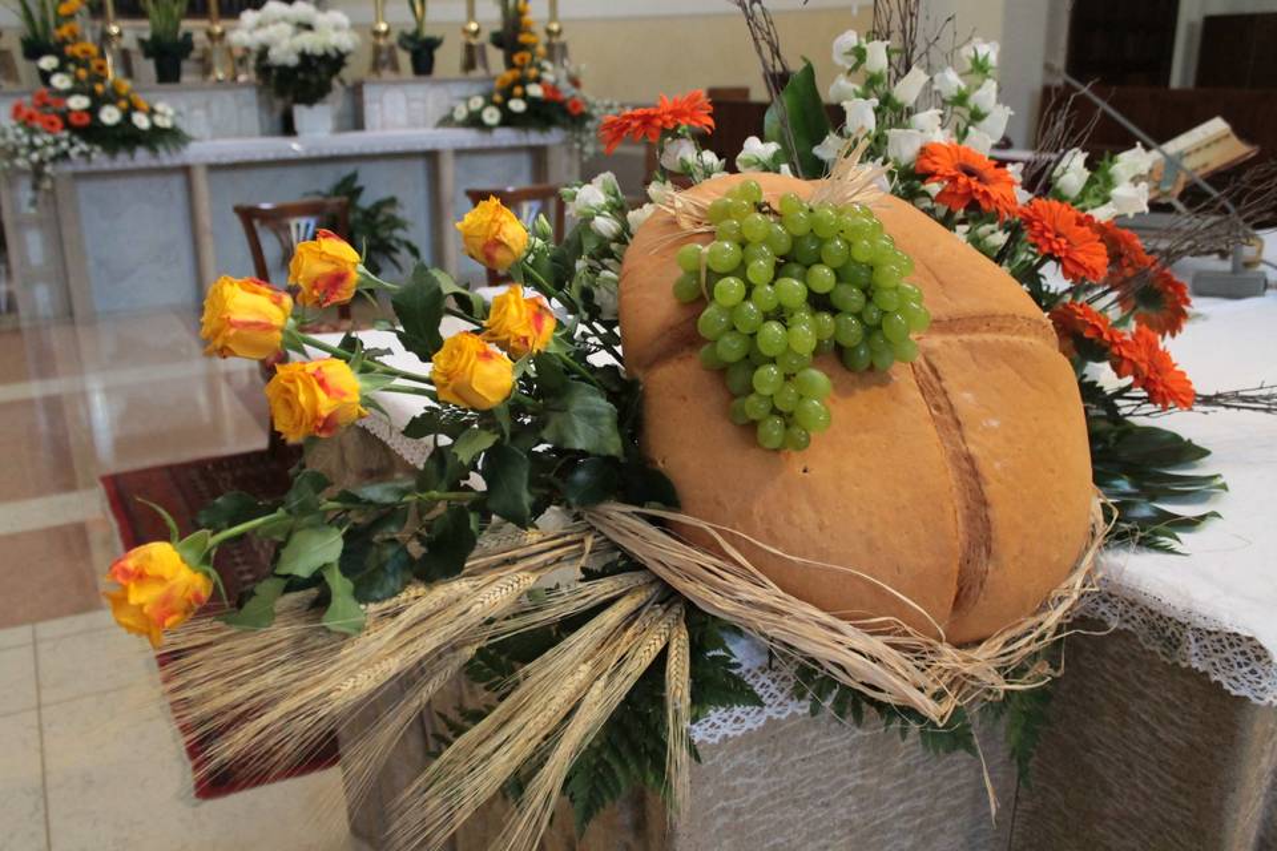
Question: The green leaf seen at (800,122): more than 0.9 m from the lens or not? Write 1 for yes and 0 for no.
Answer: 1

Question: The bunch of green grapes: more than 1 m from the lens or not? Write 1 for yes and 0 for no.
Answer: 1

Question: The round bread loaf: more than 0.9 m from the lens or not? Write 1 for yes and 0 for no.
Answer: 1

